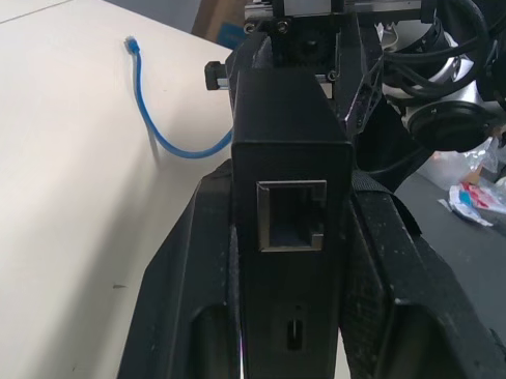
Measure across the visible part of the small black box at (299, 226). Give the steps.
Actual size ≈ 1.8 cm
Opposite edges: (237, 226), (340, 226)
Size in the image = 340 - 237 = 103 px
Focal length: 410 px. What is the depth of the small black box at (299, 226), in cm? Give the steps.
Distance from the camera = focal length × actual size / size in the image = 410 × 1.8 / 103 = 7.2 cm
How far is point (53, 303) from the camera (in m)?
0.187
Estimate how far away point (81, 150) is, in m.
0.291
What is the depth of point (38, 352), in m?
0.167
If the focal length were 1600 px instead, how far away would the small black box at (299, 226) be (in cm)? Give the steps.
Distance from the camera = focal length × actual size / size in the image = 1600 × 1.8 / 103 = 28.0 cm
